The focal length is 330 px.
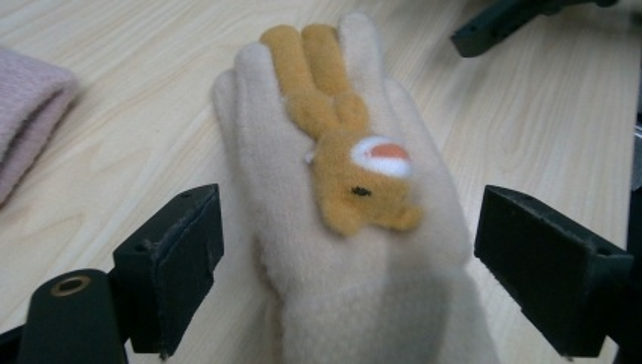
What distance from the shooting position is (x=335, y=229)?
0.343 feet

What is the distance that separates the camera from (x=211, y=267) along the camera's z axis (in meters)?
0.088

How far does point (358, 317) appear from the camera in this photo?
0.309 feet

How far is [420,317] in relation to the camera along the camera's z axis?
98 millimetres

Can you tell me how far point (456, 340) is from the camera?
0.323 feet

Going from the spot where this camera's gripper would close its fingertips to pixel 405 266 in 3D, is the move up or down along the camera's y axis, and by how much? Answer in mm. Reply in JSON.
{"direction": "down", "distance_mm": 19}

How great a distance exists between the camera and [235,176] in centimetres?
16.3

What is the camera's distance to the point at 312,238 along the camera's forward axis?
0.343 feet

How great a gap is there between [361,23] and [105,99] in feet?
0.473

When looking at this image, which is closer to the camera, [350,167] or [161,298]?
[161,298]

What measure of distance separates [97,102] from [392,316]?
180 mm

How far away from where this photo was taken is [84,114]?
0.557 ft

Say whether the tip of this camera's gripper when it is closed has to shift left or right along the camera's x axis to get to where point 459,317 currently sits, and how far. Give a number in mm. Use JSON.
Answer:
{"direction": "right", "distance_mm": 33}

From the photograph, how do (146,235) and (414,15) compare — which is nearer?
(146,235)

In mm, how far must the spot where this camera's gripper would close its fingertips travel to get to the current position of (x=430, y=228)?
31

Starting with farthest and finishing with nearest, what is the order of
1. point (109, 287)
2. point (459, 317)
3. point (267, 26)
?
point (267, 26) > point (459, 317) > point (109, 287)

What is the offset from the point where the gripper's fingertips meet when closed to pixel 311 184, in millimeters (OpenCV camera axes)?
(-13, -7, 0)

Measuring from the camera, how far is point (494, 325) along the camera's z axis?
0.144m

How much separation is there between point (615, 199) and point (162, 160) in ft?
0.797

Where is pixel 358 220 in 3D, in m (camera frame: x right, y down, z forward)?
(0.012, 0.012, 0.106)

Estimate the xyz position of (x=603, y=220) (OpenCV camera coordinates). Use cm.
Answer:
(15.0, 2.0, 17.4)

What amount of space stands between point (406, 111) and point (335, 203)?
85 mm

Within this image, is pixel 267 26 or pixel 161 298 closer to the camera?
pixel 161 298

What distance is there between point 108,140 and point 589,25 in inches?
13.42

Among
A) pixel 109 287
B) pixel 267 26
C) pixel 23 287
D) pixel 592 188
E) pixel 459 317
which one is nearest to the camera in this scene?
pixel 109 287

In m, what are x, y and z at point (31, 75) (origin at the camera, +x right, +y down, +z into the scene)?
(-0.135, -0.050, 0.152)

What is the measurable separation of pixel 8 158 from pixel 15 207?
0.070 ft
